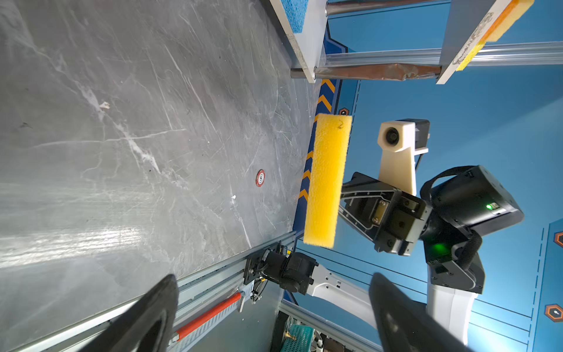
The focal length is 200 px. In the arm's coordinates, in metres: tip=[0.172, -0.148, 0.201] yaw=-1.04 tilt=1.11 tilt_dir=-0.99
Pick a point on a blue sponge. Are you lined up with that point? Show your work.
Blue sponge: at (296, 20)
Where the gripper would land if lowered vertically: (72, 192)
Gap right in the image: about 0.331 m
Gap up in the image: about 0.172 m
Image right, in the arm's axes = (cos(yaw), sin(yaw)) = (cos(-1.04), sin(-1.04)) = (0.506, -0.862)
Image up, in the arm's axes = (-sin(yaw), cos(yaw)) = (0.862, 0.506)
Move = gap right * image right + gap up * image up = 0.331 * (0.506, -0.862) + 0.172 * (0.862, 0.506) = (0.316, -0.198) m
Target = tip + move = (0.172, -0.148) + (0.316, -0.198) = (0.488, -0.346) m
Length of the move = sqrt(0.316^2 + (-0.198)^2) = 0.373 m
Lined up (within 0.02 m)? 0.373 >= 0.02, so no
